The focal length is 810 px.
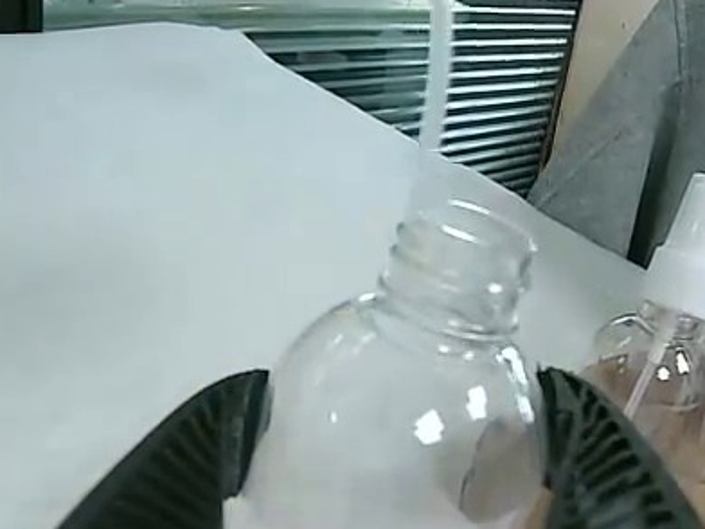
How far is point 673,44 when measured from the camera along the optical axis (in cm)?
52.3

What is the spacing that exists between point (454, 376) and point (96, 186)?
0.38 metres

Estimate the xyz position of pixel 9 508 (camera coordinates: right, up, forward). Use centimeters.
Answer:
(-11.1, -8.0, 27.4)

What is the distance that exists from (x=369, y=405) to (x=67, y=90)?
0.51m

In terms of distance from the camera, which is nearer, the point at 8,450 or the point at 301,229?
the point at 8,450

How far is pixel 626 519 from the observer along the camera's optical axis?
0.318ft

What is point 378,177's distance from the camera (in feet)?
1.84

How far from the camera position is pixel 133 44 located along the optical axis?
2.226 ft

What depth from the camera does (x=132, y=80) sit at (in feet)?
2.01

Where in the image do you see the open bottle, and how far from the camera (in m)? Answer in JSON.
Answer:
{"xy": [401, 427], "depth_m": 0.126}

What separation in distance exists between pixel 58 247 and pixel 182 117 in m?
0.19

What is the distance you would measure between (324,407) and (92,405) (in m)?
0.22

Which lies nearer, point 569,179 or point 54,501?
point 54,501

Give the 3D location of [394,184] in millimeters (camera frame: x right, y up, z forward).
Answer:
(29, 55, 558)

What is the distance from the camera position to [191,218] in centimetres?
45.6

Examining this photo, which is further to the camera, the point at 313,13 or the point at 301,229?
the point at 313,13

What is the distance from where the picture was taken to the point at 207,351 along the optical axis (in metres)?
0.36

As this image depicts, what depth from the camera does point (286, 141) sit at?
1.895 feet
